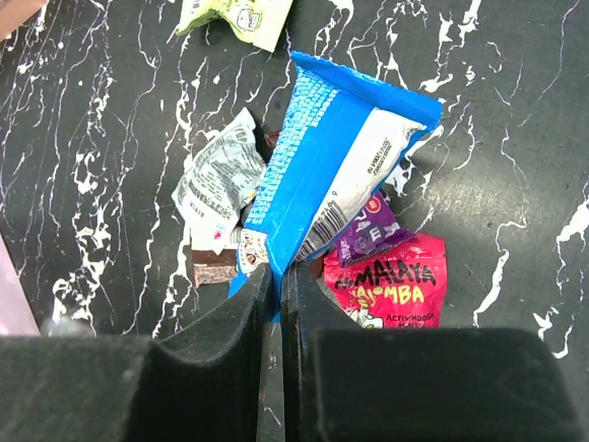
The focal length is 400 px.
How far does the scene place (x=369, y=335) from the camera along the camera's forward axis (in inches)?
1.46

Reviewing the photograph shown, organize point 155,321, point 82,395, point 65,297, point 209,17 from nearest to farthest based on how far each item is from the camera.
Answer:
1. point 82,395
2. point 209,17
3. point 155,321
4. point 65,297

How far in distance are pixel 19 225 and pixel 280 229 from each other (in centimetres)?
41.5

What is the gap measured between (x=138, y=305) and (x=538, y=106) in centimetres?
37.0

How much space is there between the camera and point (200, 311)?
0.358 metres

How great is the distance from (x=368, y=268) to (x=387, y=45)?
169 millimetres

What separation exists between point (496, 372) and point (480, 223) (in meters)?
0.275

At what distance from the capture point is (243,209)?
325 millimetres

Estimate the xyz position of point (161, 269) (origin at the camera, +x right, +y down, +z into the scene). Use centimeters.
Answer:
(-12.2, 4.5, 37.1)

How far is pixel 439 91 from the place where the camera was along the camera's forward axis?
289 millimetres

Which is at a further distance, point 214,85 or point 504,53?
point 214,85

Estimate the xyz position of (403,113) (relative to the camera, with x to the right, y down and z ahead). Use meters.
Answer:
(0.042, -0.041, 0.152)

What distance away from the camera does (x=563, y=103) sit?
10.34 inches

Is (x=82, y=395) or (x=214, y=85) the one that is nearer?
(x=82, y=395)

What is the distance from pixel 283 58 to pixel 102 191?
218 mm

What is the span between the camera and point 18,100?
430mm

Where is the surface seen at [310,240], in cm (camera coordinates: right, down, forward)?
(0.5, 0.7, 13.7)

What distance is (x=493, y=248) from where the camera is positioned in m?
0.278

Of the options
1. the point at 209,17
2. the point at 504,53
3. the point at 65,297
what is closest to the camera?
the point at 504,53

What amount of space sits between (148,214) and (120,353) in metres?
0.364

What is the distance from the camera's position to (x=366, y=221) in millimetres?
278

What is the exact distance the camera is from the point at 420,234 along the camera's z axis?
29.2cm

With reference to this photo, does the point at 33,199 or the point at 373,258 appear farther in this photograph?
the point at 33,199
